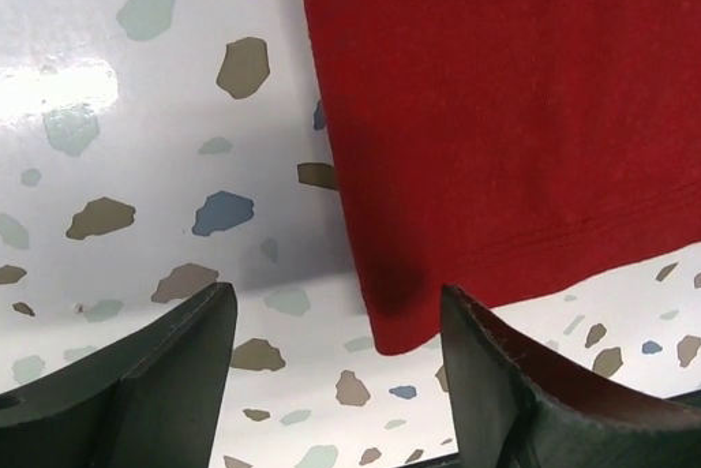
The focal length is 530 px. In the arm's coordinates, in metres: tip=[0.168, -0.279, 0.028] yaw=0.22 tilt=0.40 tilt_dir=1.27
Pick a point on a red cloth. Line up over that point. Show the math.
Red cloth: at (529, 40)
Where the gripper would land: (324, 256)
Gap right in the picture ~ 0.056 m
Gap up in the picture ~ 0.064 m
Picture right, in the arm's axes = (cos(yaw), sin(yaw)) = (cos(0.22), sin(0.22)) = (0.976, 0.218)
Picture up, in the arm's axes = (-sin(yaw), cos(yaw)) = (-0.218, 0.976)
Move = gap right * picture right + gap up * picture up = 0.056 * (0.976, 0.218) + 0.064 * (-0.218, 0.976) = (0.041, 0.075) m
Target = tip + move = (0.168, -0.279) + (0.041, 0.075) = (0.209, -0.204) m
Length of the move = sqrt(0.041**2 + 0.075**2) = 0.085 m
Lined up before moving (within 0.02 m)? 0.085 >= 0.02, so no
